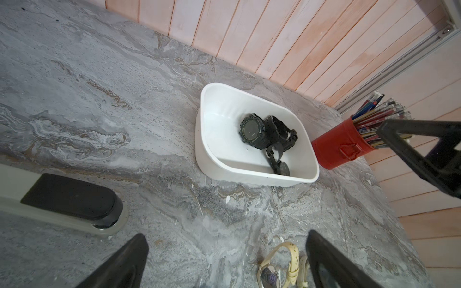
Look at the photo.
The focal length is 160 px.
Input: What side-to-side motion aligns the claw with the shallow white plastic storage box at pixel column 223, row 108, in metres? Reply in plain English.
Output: For the shallow white plastic storage box at pixel column 223, row 108: 0.006 meters left.
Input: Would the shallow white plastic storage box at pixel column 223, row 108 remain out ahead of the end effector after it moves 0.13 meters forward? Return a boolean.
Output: True
